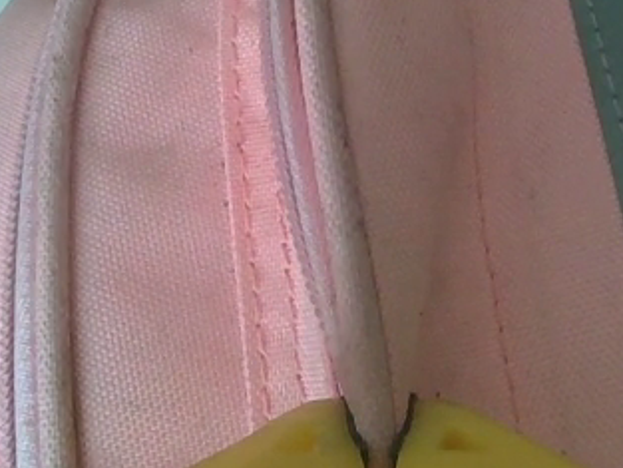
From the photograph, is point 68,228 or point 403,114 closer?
point 403,114

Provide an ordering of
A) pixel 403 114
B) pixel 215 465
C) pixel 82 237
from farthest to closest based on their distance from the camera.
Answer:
1. pixel 82 237
2. pixel 403 114
3. pixel 215 465

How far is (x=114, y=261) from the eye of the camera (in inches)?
4.59

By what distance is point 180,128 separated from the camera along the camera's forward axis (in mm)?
119

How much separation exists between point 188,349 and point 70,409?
18mm

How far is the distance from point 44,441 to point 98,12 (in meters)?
0.065

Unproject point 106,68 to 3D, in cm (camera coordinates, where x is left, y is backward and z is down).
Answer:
(3.2, -12.4, -2.6)

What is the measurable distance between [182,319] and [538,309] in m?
0.049

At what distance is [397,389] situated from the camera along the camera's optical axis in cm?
8.7

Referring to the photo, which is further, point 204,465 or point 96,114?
point 96,114

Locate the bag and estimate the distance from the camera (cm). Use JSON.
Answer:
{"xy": [186, 190], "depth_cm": 11.7}

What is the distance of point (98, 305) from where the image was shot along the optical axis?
116mm

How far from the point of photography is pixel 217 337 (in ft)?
0.361

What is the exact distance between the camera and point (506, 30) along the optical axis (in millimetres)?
113

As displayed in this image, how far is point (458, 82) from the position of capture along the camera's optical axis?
0.355ft

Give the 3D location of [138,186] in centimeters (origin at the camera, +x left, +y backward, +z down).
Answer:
(2.6, -11.9, -0.7)

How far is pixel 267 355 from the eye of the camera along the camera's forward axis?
10.6 centimetres

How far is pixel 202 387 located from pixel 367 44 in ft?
0.166
